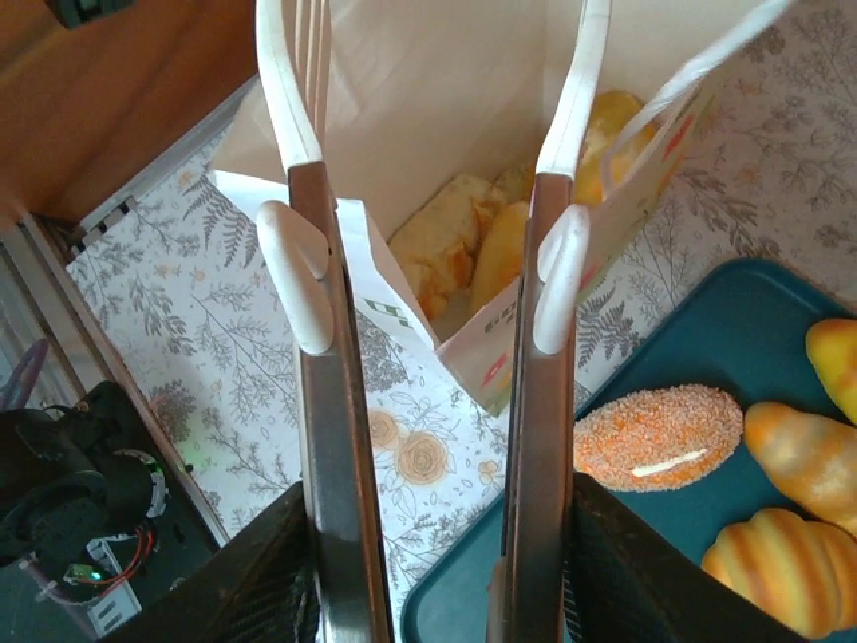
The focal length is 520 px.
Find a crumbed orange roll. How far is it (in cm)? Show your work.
Position in the image: (656, 436)
Opposite edges: (652, 390), (665, 491)
Apparent span = sqrt((665 - 652)**2 + (491 - 390)**2) = 102 px
Actual span ~ 6.3 cm
Distance = focal length * actual span / apparent span = 520 * 6.3 / 102 = 32.1 cm
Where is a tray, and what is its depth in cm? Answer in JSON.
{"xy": [696, 316], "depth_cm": 37.9}
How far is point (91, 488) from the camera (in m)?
0.333
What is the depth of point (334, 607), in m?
0.074
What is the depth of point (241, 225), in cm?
48.4
